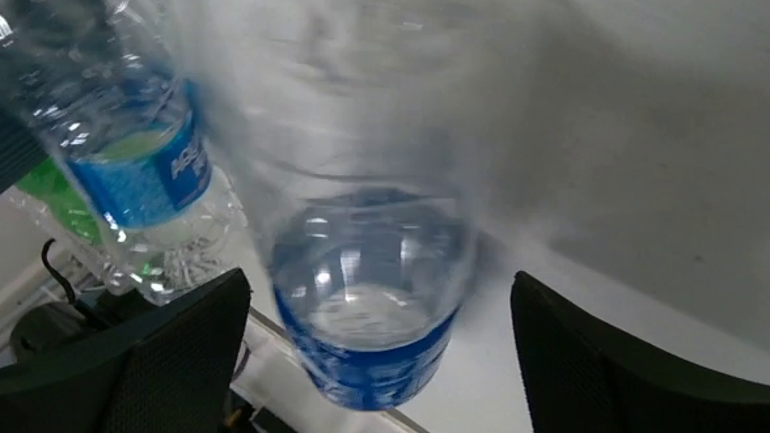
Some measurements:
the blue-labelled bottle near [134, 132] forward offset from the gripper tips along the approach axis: 6.7 cm.
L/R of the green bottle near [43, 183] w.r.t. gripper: Left.
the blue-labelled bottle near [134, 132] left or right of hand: Left.
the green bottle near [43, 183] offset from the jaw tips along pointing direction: 12.5 cm.
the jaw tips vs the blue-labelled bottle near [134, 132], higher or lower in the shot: Lower.
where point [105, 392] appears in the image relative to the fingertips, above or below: Below.
